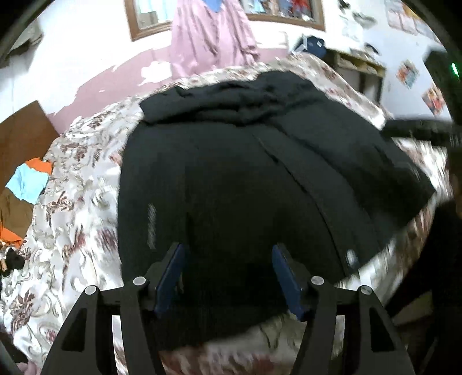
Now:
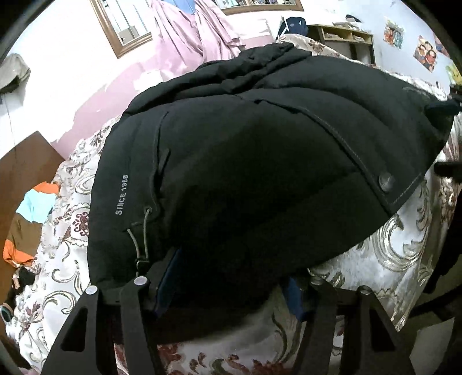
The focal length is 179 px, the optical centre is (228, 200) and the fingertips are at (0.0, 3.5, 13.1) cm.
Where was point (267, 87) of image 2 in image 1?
[282, 132]
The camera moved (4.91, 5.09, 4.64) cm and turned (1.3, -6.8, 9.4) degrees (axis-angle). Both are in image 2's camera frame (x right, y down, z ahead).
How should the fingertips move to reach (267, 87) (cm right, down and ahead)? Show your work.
Match in image 1: (282, 132)
Lens distortion: too large to triangulate
Depth by eye ≈ 25.3 cm
Right of the camera ≈ 6.7 cm
Down from the camera ≈ -19.2 cm
From the fingertips = (right, down, depth) - fingertips = (6.7, -19.2, 25.3) - (0.0, 3.5, 13.1) = (6.7, -22.7, 12.2) cm
If I closed now, would that point be between the fingertips? no
